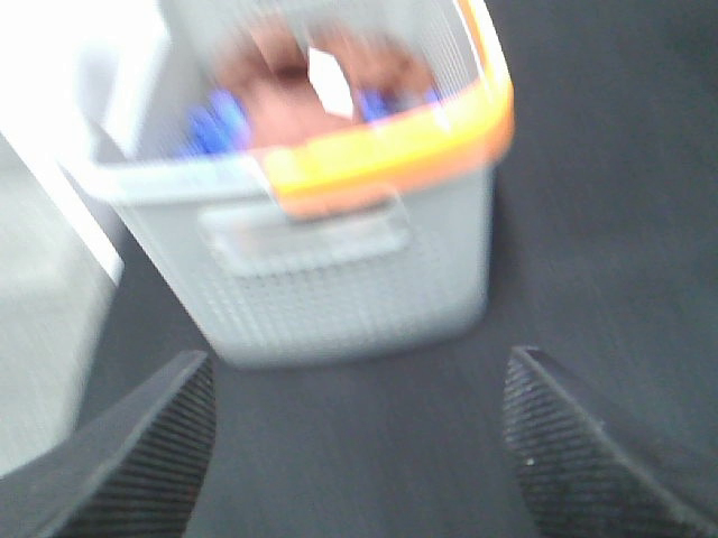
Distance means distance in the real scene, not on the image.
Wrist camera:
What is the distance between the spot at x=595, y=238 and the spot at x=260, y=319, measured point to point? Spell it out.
two hundred ninety-four millimetres
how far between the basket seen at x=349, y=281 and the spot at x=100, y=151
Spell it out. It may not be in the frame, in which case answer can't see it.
one hundred seventy-eight millimetres
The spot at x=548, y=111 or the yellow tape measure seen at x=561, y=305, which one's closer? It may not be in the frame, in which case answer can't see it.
can't see it
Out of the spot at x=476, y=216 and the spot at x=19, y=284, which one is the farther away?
the spot at x=19, y=284
